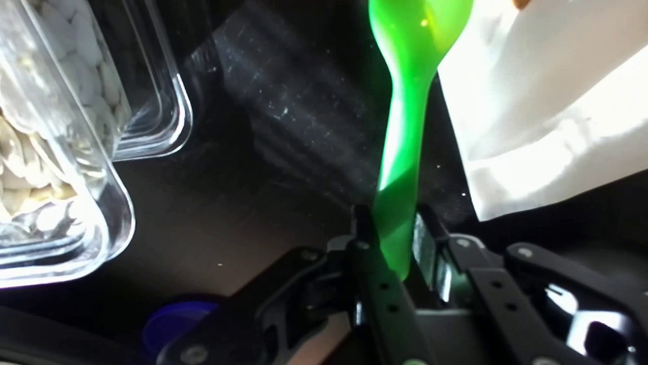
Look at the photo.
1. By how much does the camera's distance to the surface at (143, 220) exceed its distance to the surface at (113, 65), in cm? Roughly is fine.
About 6 centimetres
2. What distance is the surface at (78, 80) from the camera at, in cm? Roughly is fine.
About 12 centimetres
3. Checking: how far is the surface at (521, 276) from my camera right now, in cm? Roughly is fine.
About 12 centimetres
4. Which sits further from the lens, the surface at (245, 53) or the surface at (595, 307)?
The surface at (245, 53)
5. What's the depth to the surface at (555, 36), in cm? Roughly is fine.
About 15 centimetres
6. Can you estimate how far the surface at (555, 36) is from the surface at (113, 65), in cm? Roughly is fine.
About 18 centimetres
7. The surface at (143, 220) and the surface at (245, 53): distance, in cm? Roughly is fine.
About 12 centimetres
